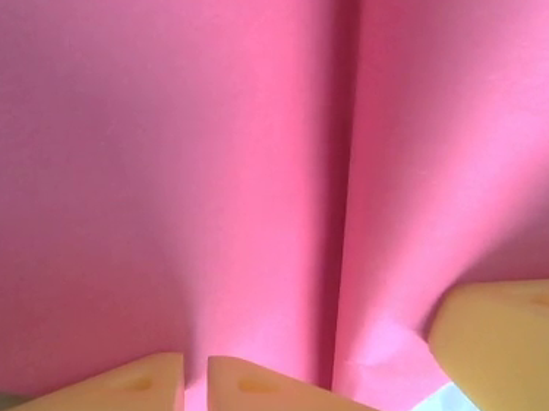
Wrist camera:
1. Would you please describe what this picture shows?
A close-up view of a pink, folded, paper-like surface, with yellow gripper parts along the bottom and right edges.
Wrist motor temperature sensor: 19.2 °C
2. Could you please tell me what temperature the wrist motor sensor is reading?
19.2 °C
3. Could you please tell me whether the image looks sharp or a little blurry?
A little blurry
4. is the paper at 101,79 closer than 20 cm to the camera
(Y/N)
Y
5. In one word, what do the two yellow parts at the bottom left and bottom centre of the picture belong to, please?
Gripper
